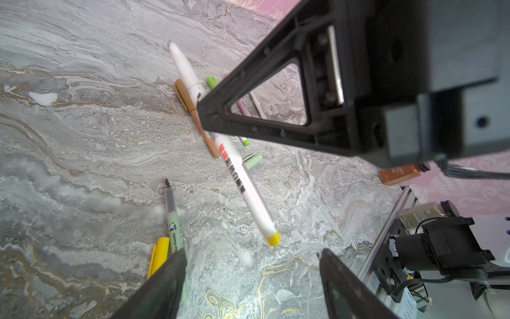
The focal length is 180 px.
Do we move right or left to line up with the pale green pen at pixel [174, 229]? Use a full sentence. Relative to the end effector, the pale green pen at pixel [174, 229] falls on the left.
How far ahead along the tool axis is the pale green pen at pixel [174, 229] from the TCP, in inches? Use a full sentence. Measured along the approach axis, the fingertips are short of the pale green pen at pixel [174, 229] by 3.2 inches.
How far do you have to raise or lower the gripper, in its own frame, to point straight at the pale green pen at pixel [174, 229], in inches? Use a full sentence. For the arm to point straight at the pale green pen at pixel [174, 229], its up/down shift in the end effector's frame is 2.7 inches down.
